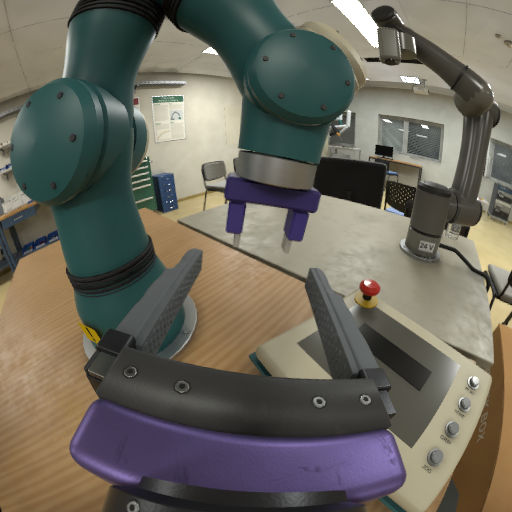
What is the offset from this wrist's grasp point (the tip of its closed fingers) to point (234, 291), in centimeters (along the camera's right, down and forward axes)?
(-4.5, 6.6, 30.3)

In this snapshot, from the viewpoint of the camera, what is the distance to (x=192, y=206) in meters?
3.67

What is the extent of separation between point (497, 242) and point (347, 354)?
4.66 metres

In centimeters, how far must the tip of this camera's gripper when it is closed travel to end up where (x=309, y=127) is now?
15.7

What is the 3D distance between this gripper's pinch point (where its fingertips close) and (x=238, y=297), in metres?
0.30

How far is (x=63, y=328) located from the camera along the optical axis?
1.142 ft

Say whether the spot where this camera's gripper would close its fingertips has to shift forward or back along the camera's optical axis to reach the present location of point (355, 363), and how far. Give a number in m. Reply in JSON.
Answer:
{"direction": "back", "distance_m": 0.089}

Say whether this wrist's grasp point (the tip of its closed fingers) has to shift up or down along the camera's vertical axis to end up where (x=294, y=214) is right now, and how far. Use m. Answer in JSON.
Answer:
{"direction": "up", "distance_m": 0.063}

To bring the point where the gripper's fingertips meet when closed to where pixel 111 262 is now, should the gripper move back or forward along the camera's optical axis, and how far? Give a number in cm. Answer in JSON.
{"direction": "forward", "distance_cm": 8.0}

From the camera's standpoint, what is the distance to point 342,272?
0.52m

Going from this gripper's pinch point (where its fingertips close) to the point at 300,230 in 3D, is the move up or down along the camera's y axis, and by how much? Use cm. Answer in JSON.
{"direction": "up", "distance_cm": 4.4}

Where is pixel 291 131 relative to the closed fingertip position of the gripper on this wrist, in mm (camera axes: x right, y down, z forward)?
(37, -136, 35)

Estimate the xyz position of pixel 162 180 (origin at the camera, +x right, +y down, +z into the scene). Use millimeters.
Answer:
(-1484, -1198, 3220)

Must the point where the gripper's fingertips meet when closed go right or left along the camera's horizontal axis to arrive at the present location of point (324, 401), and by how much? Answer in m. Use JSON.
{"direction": "right", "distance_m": 0.019}

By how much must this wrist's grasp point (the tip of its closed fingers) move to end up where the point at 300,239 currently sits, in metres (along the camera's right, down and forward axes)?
(0.061, -0.032, 0.134)

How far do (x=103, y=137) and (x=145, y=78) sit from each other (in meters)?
4.05

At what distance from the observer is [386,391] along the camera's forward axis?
0.212ft

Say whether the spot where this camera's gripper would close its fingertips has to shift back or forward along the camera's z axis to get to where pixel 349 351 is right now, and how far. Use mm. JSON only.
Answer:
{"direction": "back", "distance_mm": 82}

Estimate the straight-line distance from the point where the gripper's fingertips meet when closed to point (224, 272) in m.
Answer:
0.38

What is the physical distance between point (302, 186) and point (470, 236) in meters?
4.05
